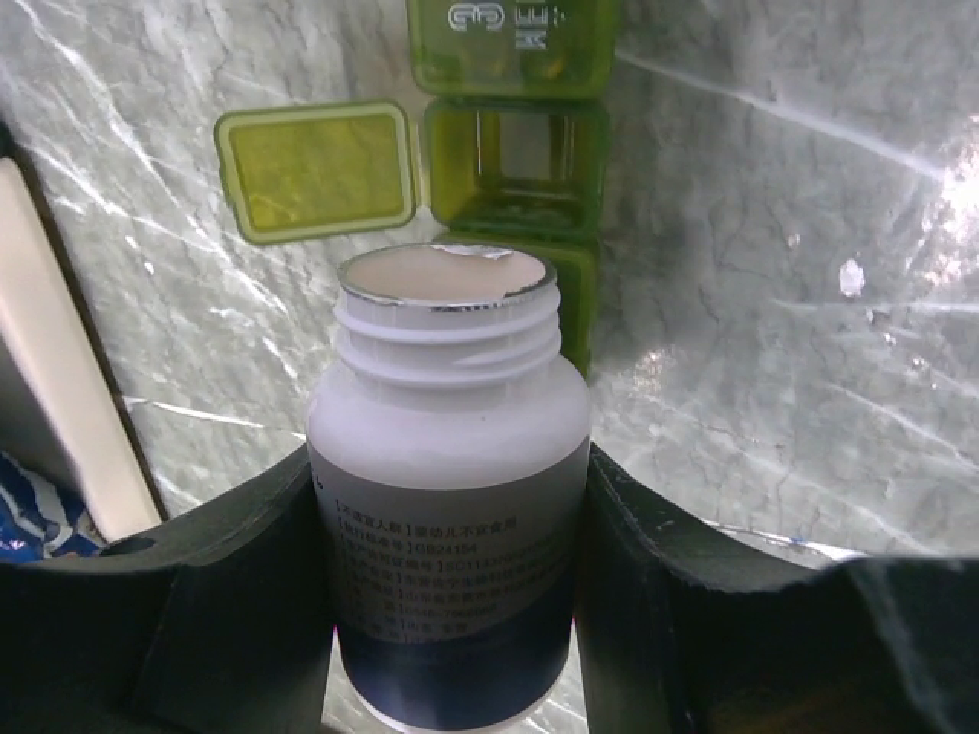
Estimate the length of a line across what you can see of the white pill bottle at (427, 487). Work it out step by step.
Real size ≈ 4.5 cm
Endpoints: (315, 487), (583, 487)
Size in pixels = 583 − 315 = 268 px
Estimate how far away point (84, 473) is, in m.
0.274
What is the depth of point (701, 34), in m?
0.120
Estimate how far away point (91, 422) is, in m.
0.266
